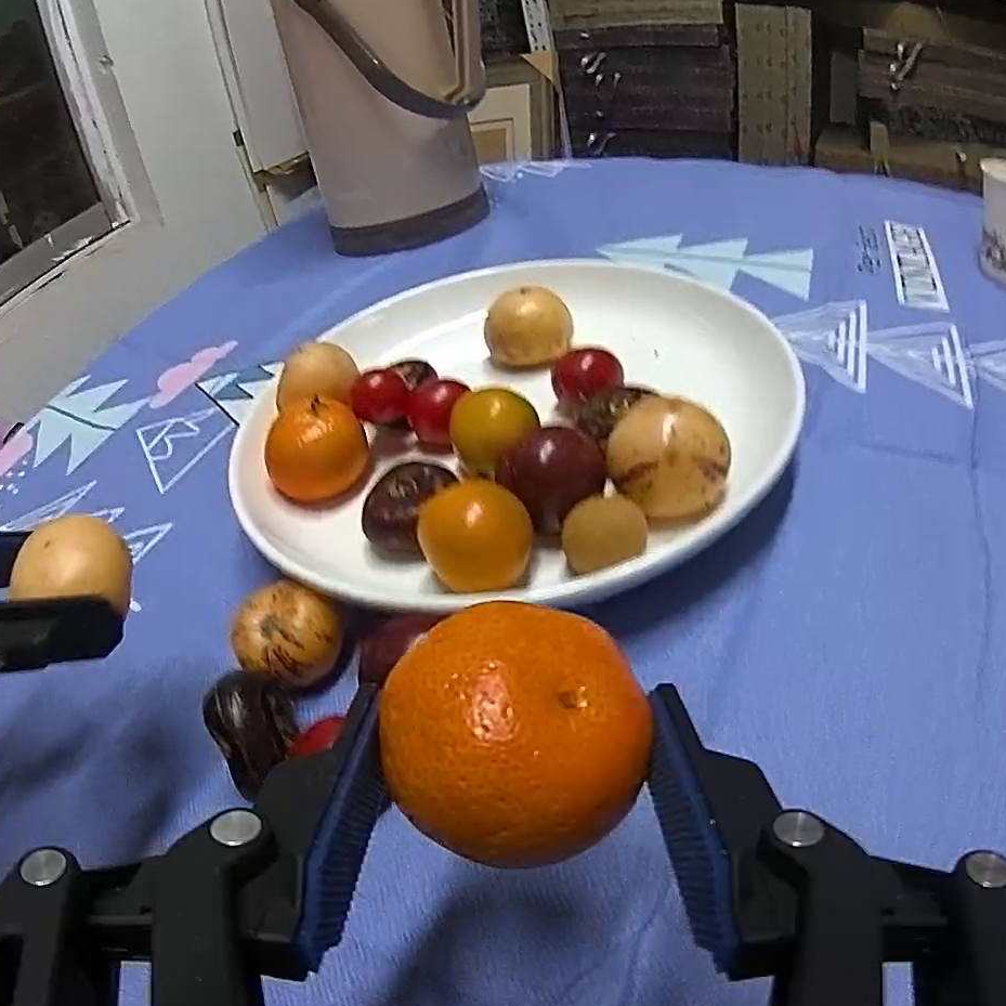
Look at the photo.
Prompt: Nearer to camera: the tall tan thermos jug located at (382,86), or the orange located at (514,721)?
A: the tall tan thermos jug B: the orange
Response: B

Prompt: Find the distance between the white plate located at (677,335) and the camera.
A: 48.4 in B: 25.2 in C: 92.9 in D: 13.2 in
Response: D

Prompt: For my lab report, what is the width of the orange located at (514,721)?
A: 3.8 in B: 0.8 in C: 1.8 in D: 0.4 in
Response: C

Prompt: Q: distance between the white plate located at (677,335) and the tall tan thermos jug located at (382,86)?
A: 13.2 in B: 7.2 in
Response: A

